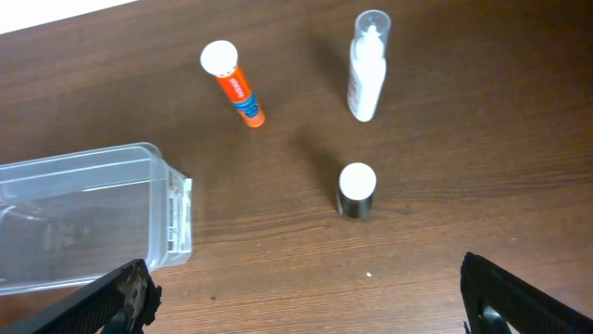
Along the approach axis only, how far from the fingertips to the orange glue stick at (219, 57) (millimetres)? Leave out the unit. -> 224
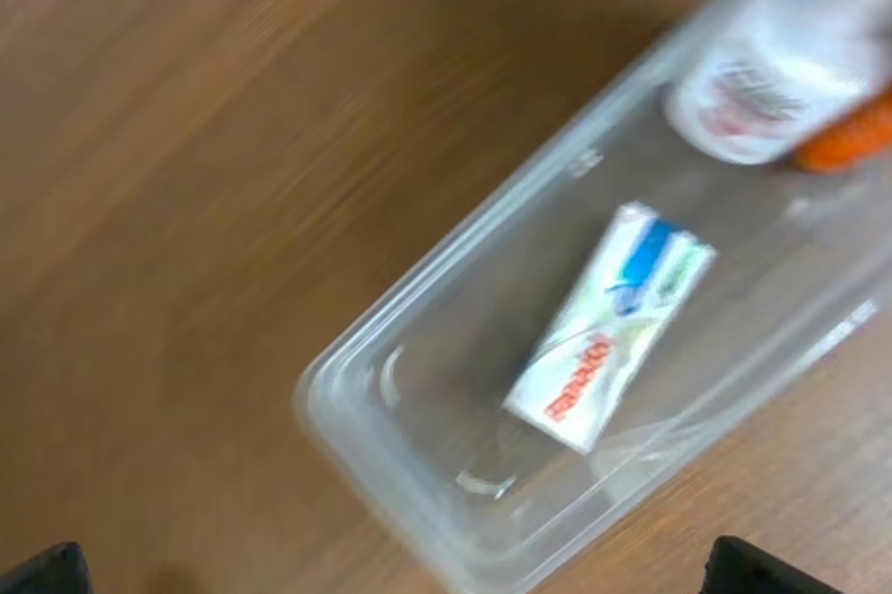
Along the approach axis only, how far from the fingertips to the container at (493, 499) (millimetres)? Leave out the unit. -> 218
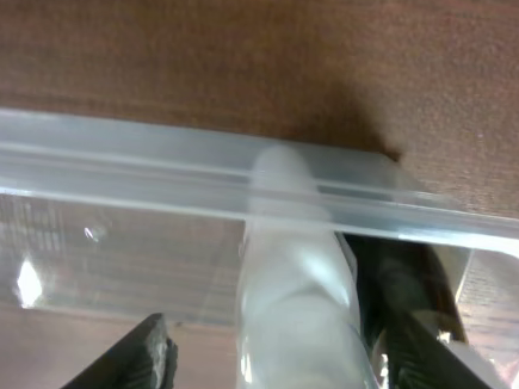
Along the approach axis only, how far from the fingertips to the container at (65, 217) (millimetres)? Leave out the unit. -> 104
